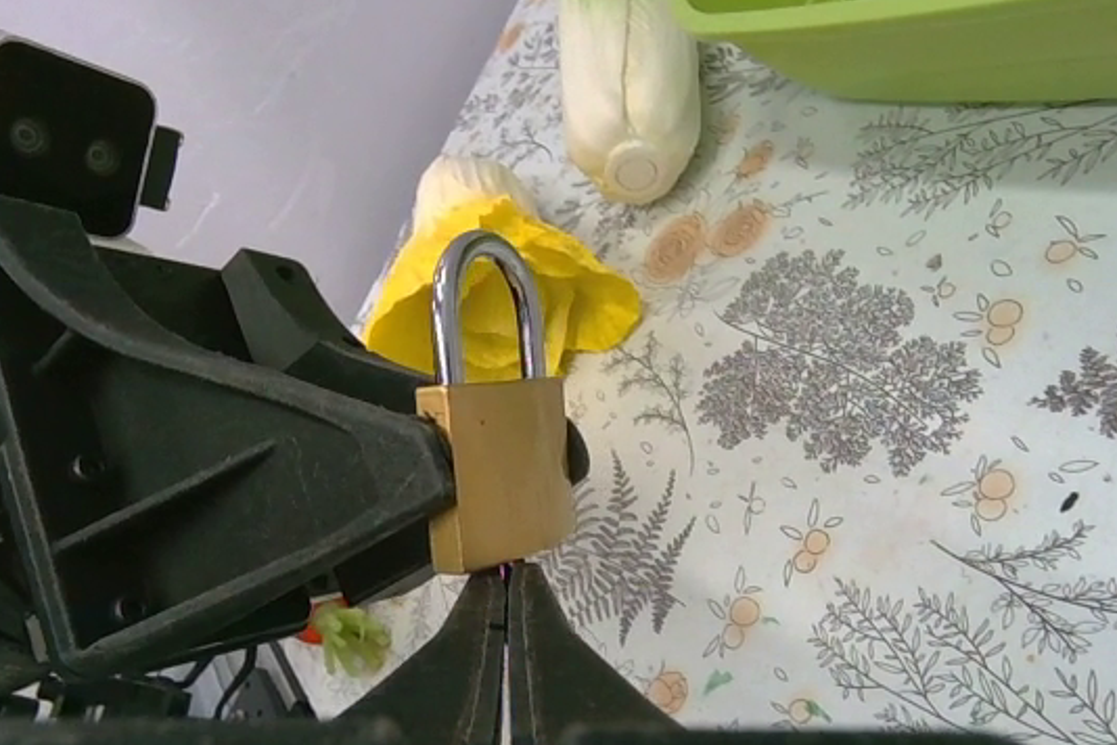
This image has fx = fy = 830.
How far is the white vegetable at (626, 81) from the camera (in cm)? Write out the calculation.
True span ≈ 6.5 cm
Endpoints: (563, 85), (697, 78)
Apparent span = sqrt((697 - 563)^2 + (85 - 78)^2) = 134 px
Distance from the camera = focal length * true span / apparent span = 830 * 6.5 / 134 = 40.3 cm
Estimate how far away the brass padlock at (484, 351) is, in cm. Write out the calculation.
True span ≈ 5.7 cm
Endpoints: (473, 231), (506, 562)
Apparent span = sqrt((506 - 473)^2 + (562 - 231)^2) = 333 px
Distance from the camera = focal length * true span / apparent span = 830 * 5.7 / 333 = 14.2 cm
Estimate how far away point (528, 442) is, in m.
0.143
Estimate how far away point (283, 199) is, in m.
0.718
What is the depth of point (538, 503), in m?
0.144
